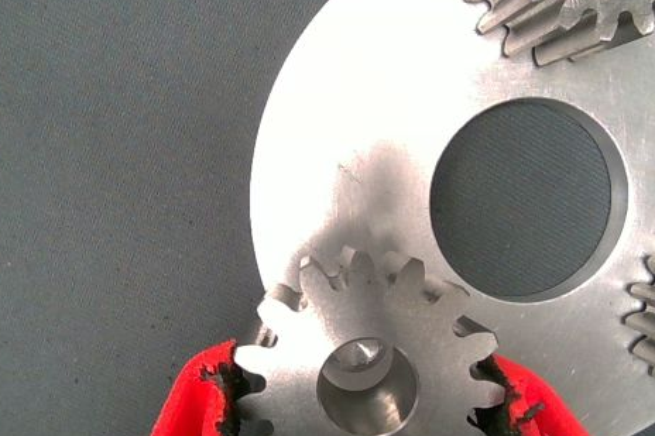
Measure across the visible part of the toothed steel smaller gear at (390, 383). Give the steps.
True size: about 3.3 cm
Edges: (256, 392), (475, 378)
Size in pixels = sqrt((475 - 256)^2 + (392 - 378)^2) = 219 px
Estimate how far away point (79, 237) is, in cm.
13.9
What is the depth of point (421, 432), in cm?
8.4
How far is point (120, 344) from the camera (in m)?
0.14
